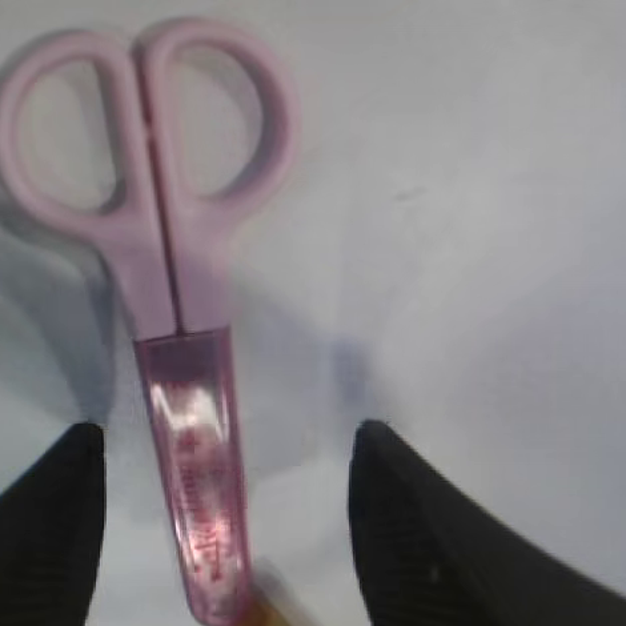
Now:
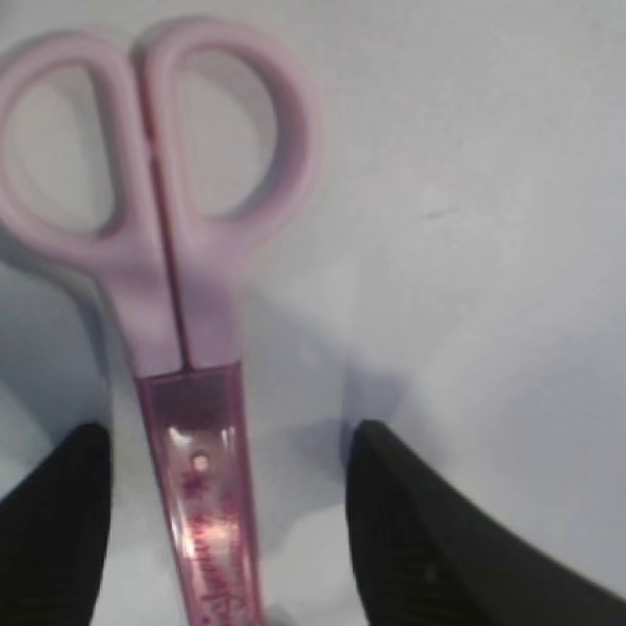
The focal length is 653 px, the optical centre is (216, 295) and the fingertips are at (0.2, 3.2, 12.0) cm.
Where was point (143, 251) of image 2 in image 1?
[141, 226]
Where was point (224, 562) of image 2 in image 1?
[214, 514]
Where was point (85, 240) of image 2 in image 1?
[91, 216]
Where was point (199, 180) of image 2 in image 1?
[191, 162]
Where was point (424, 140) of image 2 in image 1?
[395, 128]
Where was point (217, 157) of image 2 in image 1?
[208, 142]
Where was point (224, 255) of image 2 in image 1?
[214, 228]
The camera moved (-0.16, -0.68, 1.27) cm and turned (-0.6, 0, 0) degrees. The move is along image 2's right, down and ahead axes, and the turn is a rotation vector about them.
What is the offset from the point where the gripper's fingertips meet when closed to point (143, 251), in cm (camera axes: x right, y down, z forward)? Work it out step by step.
Same point in image 1: (141, 226)
Lens distortion: small
Corrected for the turn = (141, 226) rotated by (0.6, 0, 0) degrees = (141, 219)
Parallax in y = 219 − 251 = -32 px
Pixels from centre = 219 − 295 = -76 px
Depth = (focal length × move down − pixels from centre × move ahead) ÷ parallax = (653 × (-0.68) − (-76) × 1.27) ÷ (-32) = (-444.04 − (-96.52)) ÷ (-32) = -347.52 ÷ (-32) = 10.9 cm
Right of the camera = (x − centre x) × depth ÷ focal length = (143 − 216) × 10.9 ÷ 653 = -1.2 cm
Down from the camera = (y − centre y) × depth ÷ focal length = (251 − 295) × 10.9 ÷ 653 = -0.7 cm
From the fingertips = (right, down, depth) − fingertips = (-1.2, -0.7, 10.9) − (0.2, 3.2, 12.0) = (-1.4, -3.9, -1.1) cm
Between the fingers? no
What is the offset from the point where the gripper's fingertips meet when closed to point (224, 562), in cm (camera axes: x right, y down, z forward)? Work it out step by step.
Same point in image 1: (214, 514)
Lens distortion: small
Corrected for the turn = (214, 514) rotated by (0.6, 0, 0) degrees = (214, 506)
Parallax in y = 506 − 562 = -56 px
Pixels from centre = 506 − 295 = 211 px
Depth = (focal length × move down − pixels from centre × move ahead) ÷ parallax = (653 × (-0.68) − 211 × 1.27) ÷ (-56) = (-444.04 − 267.97) ÷ (-56) = -712.01 ÷ (-56) = 12.7 cm
Right of the camera = (x − centre x) × depth ÷ focal length = (224 − 216) × 12.7 ÷ 653 = 0.2 cm
Down from the camera = (y − centre y) × depth ÷ focal length = (562 − 295) × 12.7 ÷ 653 = 5.2 cm
From the fingertips = (right, down, depth) − fingertips = (0.2, 5.2, 12.7) − (0.2, 3.2, 12.0) = (0.0, 2.0, 0.7) cm
Between the fingers? no
